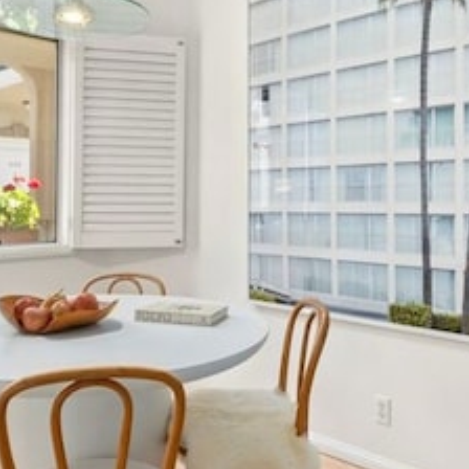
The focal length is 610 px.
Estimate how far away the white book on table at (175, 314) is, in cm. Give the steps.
Opposite edges: (134, 310), (227, 316)
Actual span ≈ 32.4 cm
Span in pixels = √((227 - 134)² + (316 - 310)²) = 93 px
Distance from the camera = focal length · actual span / span in pixels = 610 · 32.4 / 93 = 212.5 cm
